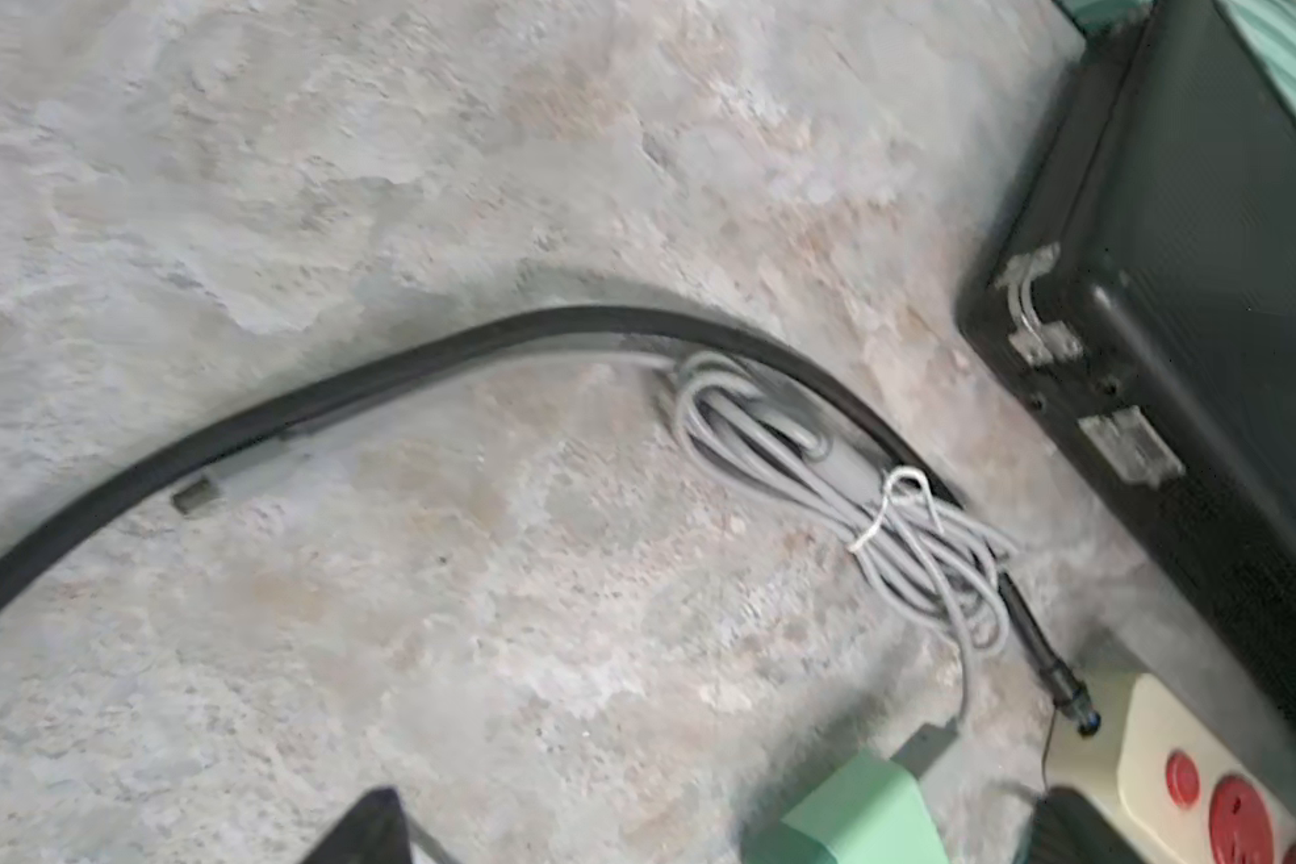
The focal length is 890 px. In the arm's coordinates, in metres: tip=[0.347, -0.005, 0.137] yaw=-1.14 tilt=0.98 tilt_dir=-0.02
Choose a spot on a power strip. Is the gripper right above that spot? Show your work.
Power strip: at (1207, 794)
Where the gripper would land: (401, 752)
Error right in the picture: about 0.265 m
Error up in the picture: about -0.020 m
Picture right, in the arm's axes = (cos(yaw), sin(yaw)) = (cos(-1.14), sin(-1.14)) = (0.418, -0.909)
Picture up, in the arm's axes = (-sin(yaw), cos(yaw)) = (0.909, 0.418)
Move = error right * picture right + error up * picture up = 0.265 * (0.418, -0.909) + (-0.020) * (0.909, 0.418) = (0.093, -0.249) m
Goal = tip + move = (0.347, -0.005) + (0.093, -0.249) = (0.440, -0.254) m
Distance to move = sqrt(0.093^2 + (-0.249)^2) = 0.266 m
Lined up (within 0.02 m)? 0.266 >= 0.02, so no
